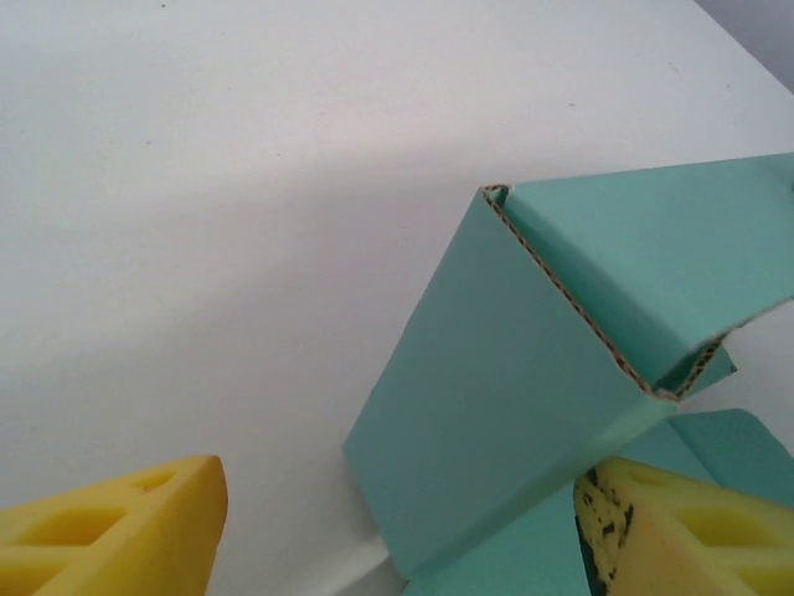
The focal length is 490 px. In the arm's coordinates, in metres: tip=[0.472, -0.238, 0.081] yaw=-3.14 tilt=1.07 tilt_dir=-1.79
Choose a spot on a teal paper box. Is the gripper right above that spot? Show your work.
Teal paper box: at (583, 301)
Going straight down, the gripper lands at: (320, 524)
Error right in the picture ≈ 0.013 m
Error up in the picture ≈ 0.018 m
Picture right, in the arm's axes = (cos(yaw), sin(yaw)) = (cos(-3.14), sin(-3.14)) = (-1.000, -0.002)
Picture up, in the arm's axes = (-sin(yaw), cos(yaw)) = (0.002, -1.000)
Move = error right × picture right + error up × picture up = 0.013 × (-1.000, -0.002) + 0.018 × (0.002, -1.000) = (-0.013, -0.018) m
New position = tip + move = (0.472, -0.238) + (-0.013, -0.018) = (0.459, -0.256) m
Length of the move = √((-0.013)² + (-0.018)²) = 0.022 m
Lined up (within 0.02 m)? 0.022 ≥ 0.02, so no
